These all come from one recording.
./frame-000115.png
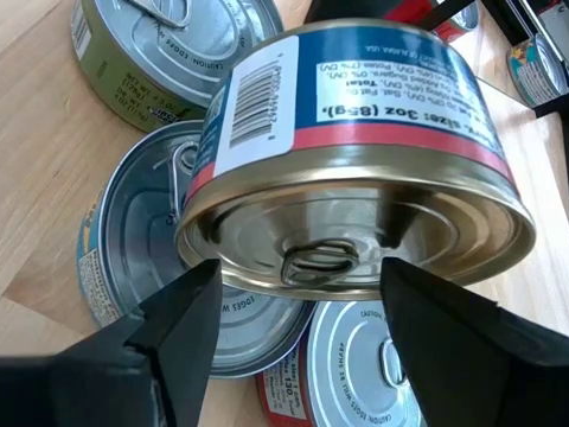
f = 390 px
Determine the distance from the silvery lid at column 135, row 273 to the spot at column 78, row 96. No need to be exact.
roughly 0.08 meters
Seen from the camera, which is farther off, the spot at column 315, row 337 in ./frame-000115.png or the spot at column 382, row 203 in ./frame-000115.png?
the spot at column 315, row 337 in ./frame-000115.png
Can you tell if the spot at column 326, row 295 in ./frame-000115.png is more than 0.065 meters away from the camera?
yep
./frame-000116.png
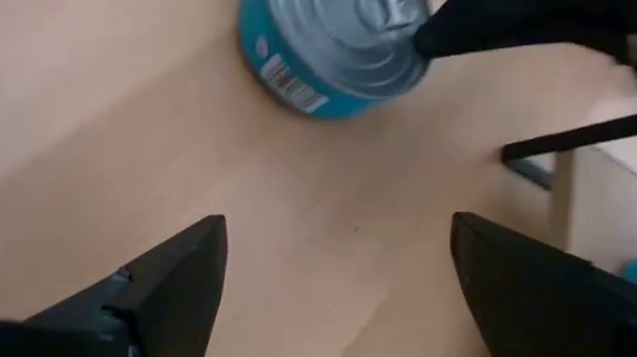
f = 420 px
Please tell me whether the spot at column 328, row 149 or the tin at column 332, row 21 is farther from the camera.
the spot at column 328, row 149
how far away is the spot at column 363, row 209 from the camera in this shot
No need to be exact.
roughly 0.21 meters
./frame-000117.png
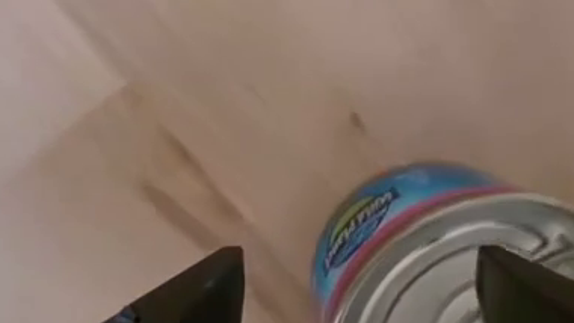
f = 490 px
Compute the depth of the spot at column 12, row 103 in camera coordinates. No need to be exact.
roughly 0.14 meters
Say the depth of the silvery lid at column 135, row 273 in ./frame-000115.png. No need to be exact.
roughly 0.11 meters
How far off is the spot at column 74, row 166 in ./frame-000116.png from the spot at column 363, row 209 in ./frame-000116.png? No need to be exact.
roughly 0.13 meters
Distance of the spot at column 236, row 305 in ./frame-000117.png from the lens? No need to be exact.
roughly 0.09 meters
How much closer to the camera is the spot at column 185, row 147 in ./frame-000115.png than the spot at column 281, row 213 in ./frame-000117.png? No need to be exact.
0.03 meters
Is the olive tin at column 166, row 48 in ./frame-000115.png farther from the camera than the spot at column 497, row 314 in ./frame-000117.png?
yep
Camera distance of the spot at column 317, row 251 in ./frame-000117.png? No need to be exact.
roughly 0.16 meters
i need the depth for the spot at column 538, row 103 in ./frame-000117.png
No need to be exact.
roughly 0.15 meters
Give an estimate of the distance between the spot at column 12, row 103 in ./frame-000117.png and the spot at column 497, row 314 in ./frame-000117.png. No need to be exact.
roughly 0.14 meters
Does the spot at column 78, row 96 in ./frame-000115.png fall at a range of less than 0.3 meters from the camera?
yep
